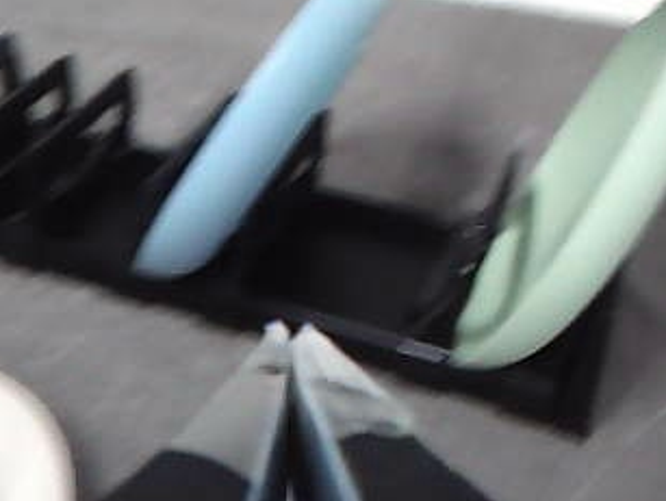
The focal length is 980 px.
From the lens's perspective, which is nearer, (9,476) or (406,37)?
(9,476)

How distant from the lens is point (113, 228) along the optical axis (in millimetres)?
563

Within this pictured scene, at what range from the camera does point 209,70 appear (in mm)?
730

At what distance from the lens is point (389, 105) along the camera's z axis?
69.8 cm

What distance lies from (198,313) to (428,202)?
0.564 feet

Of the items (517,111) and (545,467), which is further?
(517,111)

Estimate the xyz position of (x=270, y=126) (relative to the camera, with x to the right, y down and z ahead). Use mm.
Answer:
(-26, -52, 408)

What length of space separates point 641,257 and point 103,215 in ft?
1.028

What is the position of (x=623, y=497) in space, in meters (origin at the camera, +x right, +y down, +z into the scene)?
(0.127, 0.107, 0.445)

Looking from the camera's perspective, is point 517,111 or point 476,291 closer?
point 476,291

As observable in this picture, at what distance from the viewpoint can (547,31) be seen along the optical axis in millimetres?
793

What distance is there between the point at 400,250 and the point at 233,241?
0.101 meters

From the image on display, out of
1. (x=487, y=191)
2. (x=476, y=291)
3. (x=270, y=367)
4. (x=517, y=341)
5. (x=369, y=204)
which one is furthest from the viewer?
(x=487, y=191)

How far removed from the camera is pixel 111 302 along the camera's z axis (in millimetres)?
533

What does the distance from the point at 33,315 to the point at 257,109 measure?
0.665 feet

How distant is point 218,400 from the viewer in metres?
0.110

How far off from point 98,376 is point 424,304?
169 millimetres

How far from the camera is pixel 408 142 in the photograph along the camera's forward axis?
26.15 inches

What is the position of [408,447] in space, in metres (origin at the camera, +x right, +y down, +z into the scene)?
(0.008, 0.020, 0.101)

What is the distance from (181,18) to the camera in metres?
0.798

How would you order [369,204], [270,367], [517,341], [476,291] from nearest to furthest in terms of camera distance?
[270,367], [517,341], [476,291], [369,204]

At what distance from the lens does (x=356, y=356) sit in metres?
0.499

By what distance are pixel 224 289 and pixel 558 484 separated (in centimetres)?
18.7
